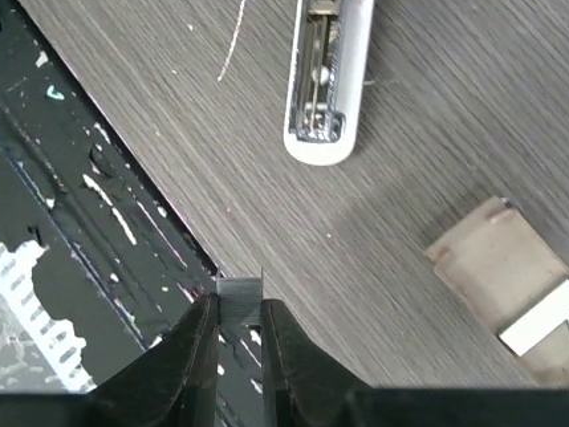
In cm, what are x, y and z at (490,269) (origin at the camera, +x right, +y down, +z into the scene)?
(8.9, 2.5, 23.2)

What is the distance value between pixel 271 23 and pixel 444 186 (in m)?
0.11

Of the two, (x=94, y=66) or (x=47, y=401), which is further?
(x=94, y=66)

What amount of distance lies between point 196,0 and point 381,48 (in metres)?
0.10

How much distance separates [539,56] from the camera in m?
0.22

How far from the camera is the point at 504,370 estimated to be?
0.23 metres

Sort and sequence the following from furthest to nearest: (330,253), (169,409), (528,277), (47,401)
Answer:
(330,253) → (528,277) → (169,409) → (47,401)

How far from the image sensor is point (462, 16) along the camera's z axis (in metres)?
0.23

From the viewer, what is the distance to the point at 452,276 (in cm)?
23.6

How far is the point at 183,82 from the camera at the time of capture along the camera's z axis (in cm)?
26.8

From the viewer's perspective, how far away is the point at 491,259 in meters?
0.23

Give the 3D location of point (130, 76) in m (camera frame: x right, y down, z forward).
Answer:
(-0.082, -0.073, 0.276)

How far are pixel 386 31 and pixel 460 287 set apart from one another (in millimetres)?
118

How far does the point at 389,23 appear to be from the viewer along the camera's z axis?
0.24 meters

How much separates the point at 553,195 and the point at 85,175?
0.23 m

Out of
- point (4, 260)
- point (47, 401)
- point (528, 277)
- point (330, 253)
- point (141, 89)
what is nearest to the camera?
point (47, 401)

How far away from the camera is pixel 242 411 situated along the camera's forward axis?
27.3cm

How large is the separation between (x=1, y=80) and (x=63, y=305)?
0.452 feet

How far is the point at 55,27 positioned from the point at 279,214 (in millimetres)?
165

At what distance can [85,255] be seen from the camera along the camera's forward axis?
0.29 meters

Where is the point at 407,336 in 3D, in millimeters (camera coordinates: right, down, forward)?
(58, 58, 246)

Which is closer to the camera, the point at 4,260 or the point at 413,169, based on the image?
the point at 413,169
